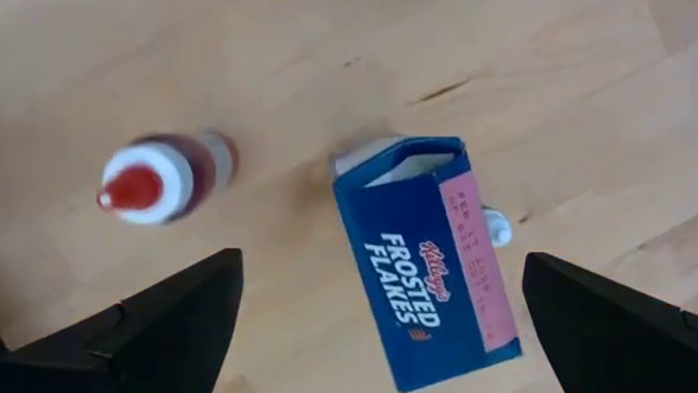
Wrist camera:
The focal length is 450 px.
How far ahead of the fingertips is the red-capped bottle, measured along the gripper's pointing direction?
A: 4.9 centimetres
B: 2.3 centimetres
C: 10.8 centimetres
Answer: A: 4.9 centimetres
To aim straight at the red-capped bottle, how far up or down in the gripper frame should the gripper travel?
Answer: 0.9 centimetres up
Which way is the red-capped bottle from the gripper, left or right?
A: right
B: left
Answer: B: left
